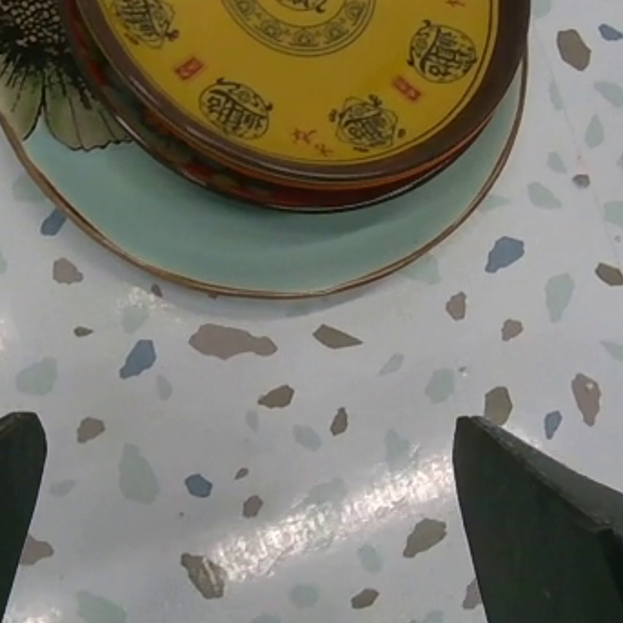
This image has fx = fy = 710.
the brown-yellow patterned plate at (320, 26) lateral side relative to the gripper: Right
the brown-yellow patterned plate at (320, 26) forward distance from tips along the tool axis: 0.143 meters
